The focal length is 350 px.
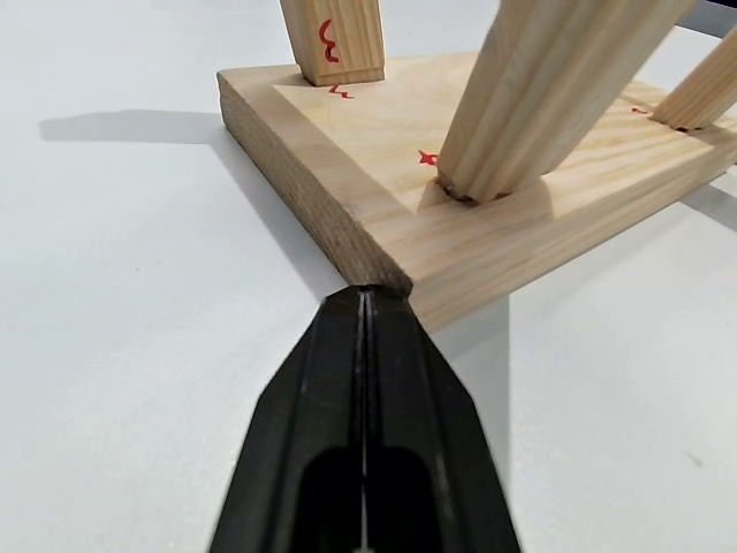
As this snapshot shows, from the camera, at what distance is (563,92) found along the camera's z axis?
0.08 meters

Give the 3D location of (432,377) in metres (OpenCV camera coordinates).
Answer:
(0.012, 0.017, 0.063)

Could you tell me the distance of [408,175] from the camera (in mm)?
114

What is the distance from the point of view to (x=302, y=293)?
0.12m

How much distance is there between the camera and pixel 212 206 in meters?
0.14

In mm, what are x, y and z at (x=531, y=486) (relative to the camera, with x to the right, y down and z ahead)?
(40, 49, 85)

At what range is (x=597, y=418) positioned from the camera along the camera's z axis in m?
0.10

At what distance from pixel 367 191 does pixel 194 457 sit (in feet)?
0.27

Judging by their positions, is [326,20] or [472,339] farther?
[326,20]

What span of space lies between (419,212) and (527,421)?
6.5cm

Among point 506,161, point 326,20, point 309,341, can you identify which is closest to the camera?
point 309,341

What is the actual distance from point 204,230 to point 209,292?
0.03 m

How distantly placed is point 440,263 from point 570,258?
8.3 cm

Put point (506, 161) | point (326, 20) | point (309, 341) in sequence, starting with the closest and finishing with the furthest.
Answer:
point (309, 341) < point (506, 161) < point (326, 20)

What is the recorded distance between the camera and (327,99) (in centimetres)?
15.0

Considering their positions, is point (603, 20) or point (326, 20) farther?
point (326, 20)

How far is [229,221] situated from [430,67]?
14.5cm

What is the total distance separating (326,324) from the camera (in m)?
0.07

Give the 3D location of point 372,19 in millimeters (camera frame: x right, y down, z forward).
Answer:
(2, -117, 153)

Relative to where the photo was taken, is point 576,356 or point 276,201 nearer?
point 576,356

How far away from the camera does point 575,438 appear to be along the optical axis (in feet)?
0.31

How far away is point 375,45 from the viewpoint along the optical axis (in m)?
0.16
